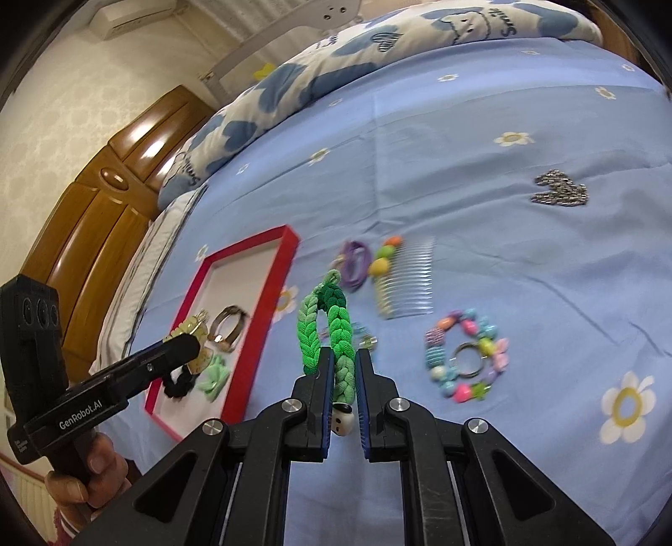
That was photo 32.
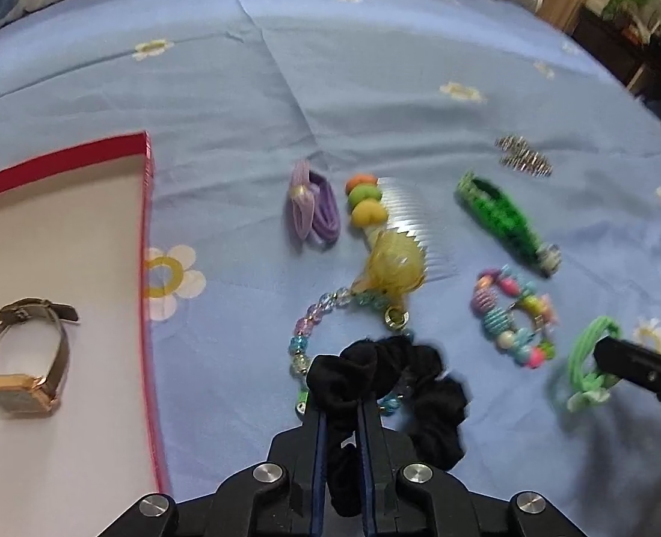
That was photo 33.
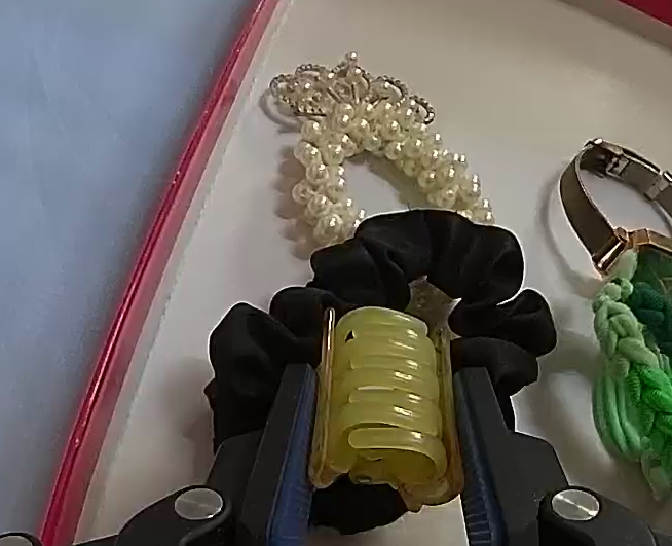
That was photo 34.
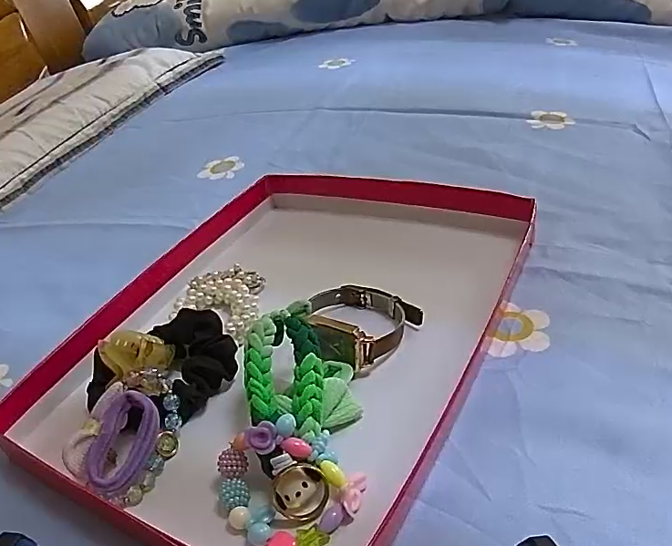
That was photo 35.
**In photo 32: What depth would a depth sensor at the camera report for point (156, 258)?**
25.8 inches.

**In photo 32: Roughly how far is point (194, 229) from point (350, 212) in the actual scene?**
21.3 inches.

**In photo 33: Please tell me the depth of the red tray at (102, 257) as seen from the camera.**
7.0 inches.

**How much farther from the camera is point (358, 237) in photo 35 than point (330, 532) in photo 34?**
9.8 inches.

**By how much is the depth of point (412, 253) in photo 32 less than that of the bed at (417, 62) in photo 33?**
5.8 inches.

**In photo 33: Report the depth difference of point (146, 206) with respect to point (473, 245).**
-1.6 inches.

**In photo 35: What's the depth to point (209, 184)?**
20.0 inches.

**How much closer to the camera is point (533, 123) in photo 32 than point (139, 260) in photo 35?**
7.9 inches.

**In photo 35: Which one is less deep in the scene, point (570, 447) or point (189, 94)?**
Point (570, 447).

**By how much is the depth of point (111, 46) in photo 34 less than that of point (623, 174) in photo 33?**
6.2 inches.

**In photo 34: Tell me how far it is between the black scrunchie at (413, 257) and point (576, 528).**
3.3 inches.

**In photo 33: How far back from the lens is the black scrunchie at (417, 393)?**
5.6 inches.

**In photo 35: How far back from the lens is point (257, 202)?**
17.2 inches.

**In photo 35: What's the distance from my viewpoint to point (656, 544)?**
6.8 inches.

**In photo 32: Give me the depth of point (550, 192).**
6.8 inches.

